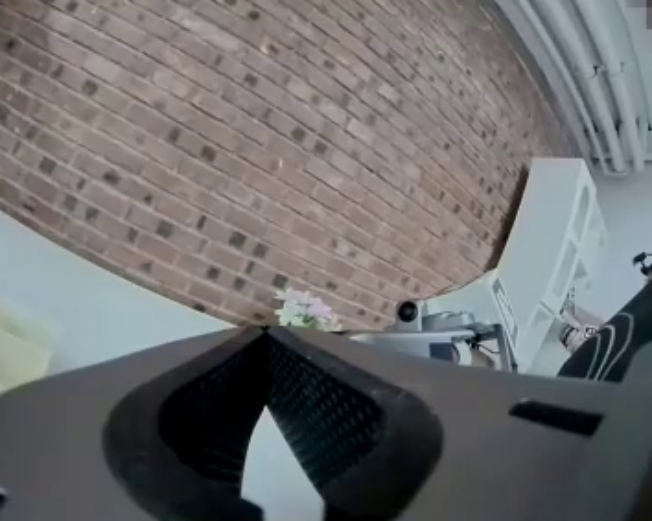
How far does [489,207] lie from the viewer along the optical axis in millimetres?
1228

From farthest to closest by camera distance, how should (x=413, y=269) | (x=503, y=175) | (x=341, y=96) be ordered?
(x=503, y=175) → (x=413, y=269) → (x=341, y=96)

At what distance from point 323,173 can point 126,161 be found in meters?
0.55

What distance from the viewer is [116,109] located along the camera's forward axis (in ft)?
1.60

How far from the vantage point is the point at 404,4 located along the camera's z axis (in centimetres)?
74.4

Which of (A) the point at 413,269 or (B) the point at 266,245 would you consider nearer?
(B) the point at 266,245

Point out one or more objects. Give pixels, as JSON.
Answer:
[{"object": "pen holder", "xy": [0, 350]}]

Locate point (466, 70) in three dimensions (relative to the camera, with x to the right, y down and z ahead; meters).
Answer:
(0.636, -0.752, 0.960)

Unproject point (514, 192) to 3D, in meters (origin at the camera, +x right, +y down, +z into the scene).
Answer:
(0.986, -0.299, 1.315)

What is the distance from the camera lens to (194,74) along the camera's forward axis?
0.54 metres

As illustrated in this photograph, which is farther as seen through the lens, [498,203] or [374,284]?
[498,203]

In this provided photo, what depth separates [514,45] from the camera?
1.09 m

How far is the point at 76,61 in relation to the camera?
1.286 ft

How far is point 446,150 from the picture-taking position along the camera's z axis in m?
1.01

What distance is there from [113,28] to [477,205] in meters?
1.48

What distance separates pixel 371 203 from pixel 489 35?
1064 millimetres

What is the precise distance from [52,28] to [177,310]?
0.84m

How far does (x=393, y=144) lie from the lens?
88.4 centimetres
